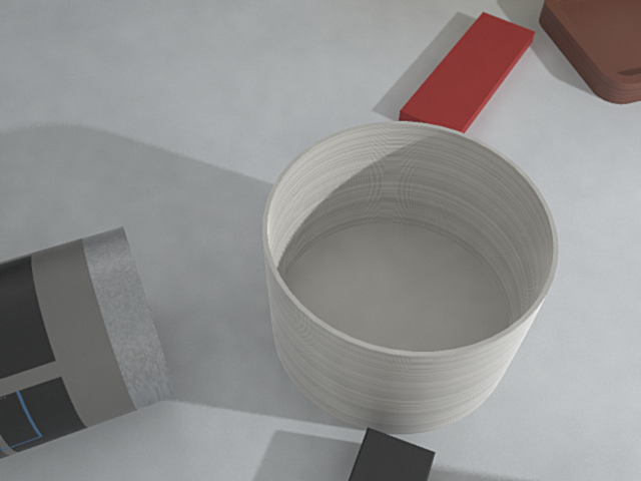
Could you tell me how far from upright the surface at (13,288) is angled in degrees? 84 deg
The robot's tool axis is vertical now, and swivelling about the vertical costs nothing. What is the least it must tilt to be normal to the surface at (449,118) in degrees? 0 deg
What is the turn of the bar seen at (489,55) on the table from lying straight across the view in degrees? 57 deg
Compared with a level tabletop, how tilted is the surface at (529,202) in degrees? 90 deg
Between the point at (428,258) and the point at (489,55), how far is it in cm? 15 centimetres
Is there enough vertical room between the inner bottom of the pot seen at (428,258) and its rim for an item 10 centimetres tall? No
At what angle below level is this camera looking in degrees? 53 deg
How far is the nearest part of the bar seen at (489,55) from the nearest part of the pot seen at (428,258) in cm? 6 centimetres
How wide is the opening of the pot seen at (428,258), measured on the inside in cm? 10 centimetres
